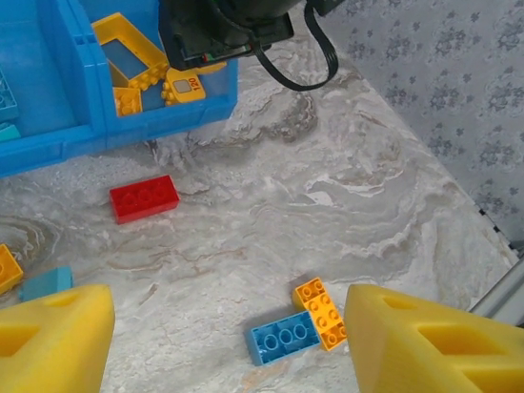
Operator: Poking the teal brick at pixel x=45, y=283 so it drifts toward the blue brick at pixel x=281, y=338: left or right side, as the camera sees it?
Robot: left
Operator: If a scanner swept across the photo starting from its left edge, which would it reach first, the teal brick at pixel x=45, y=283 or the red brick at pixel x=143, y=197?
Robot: the teal brick
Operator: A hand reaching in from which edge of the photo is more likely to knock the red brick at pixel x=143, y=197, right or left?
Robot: left
